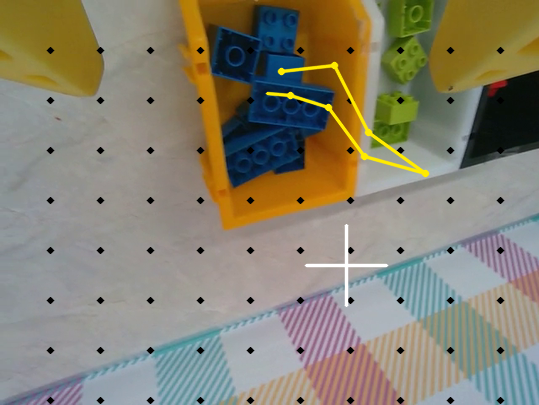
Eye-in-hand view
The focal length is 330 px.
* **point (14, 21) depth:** 6.3 cm
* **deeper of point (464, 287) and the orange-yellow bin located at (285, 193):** Point (464, 287)
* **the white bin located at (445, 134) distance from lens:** 32.2 cm
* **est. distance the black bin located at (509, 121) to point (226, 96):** 31.6 cm
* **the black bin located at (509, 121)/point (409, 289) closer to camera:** The black bin located at (509, 121)
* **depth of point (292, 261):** 42.3 cm
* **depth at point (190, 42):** 19.1 cm
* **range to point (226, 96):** 28.5 cm
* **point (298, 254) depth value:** 42.0 cm
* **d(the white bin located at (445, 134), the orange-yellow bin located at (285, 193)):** 17.3 cm
